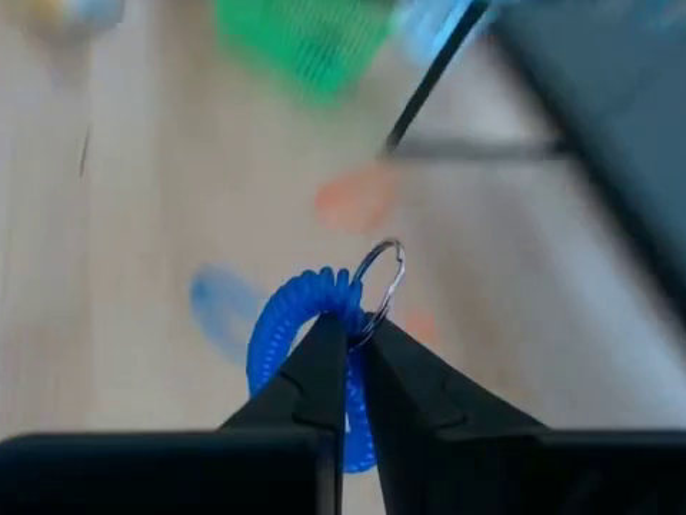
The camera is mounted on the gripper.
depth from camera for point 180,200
32.7 cm

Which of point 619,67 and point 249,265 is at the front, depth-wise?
Point 249,265

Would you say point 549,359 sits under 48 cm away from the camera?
Yes

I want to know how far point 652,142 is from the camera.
42.9 cm

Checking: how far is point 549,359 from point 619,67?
28.2 cm

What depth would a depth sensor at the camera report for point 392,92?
49.3 cm

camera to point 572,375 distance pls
36.1 cm

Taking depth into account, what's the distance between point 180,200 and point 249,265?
7.0 cm

